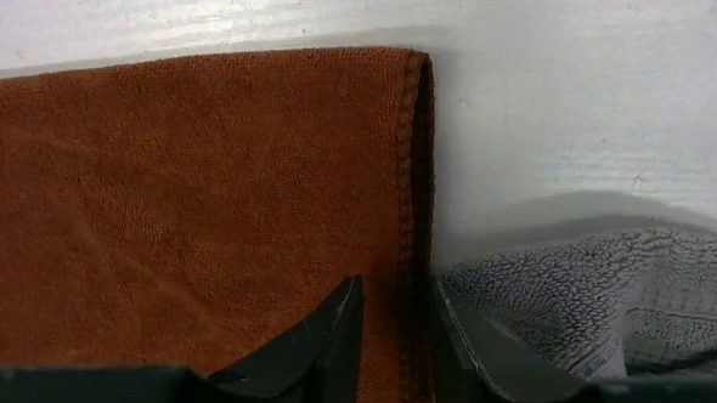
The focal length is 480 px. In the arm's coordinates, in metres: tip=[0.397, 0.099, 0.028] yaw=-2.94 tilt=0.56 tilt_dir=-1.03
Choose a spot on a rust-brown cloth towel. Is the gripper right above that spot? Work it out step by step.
Rust-brown cloth towel: pixel (190, 199)
Where the gripper would land: (395, 284)
Error right in the image ≈ -0.074 m
Error up in the image ≈ 0.022 m
Image right, in the arm's axes = (cos(yaw), sin(yaw)) = (cos(-2.94), sin(-2.94)) = (-0.980, -0.200)
Image up, in the arm's axes = (-sin(yaw), cos(yaw)) = (0.200, -0.980)
Move = error right × image right + error up × image up = -0.074 × (-0.980, -0.200) + 0.022 × (0.200, -0.980) = (0.077, -0.007) m
Target = tip + move = (0.397, 0.099) + (0.077, -0.007) = (0.474, 0.092) m
Distance to move = √(0.077² + (-0.007)²) = 0.077 m
Lined up (within 0.02 m)? 0.077 ≥ 0.02, so no
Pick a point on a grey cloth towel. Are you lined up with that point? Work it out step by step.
Grey cloth towel: pixel (625, 302)
Where the gripper would land: (395, 284)
Error right in the image ≈ 0.065 m
Error up in the image ≈ 0.006 m (as if seen from straight overhead; perspective puts the point's pixel below the landing spot)
Image right, in the arm's axes = (cos(yaw), sin(yaw)) = (cos(-2.94), sin(-2.94)) = (-0.980, -0.200)
Image up, in the arm's axes = (-sin(yaw), cos(yaw)) = (0.200, -0.980)
Move = error right × image right + error up × image up = 0.065 × (-0.980, -0.200) + 0.006 × (0.200, -0.980) = (-0.062, -0.019) m
Target = tip + move = (0.397, 0.099) + (-0.062, -0.019) = (0.335, 0.080) m
Distance to move = √((-0.062)² + (-0.019)²) = 0.065 m
Lined up (within 0.02 m)? 0.065 ≥ 0.02, so no
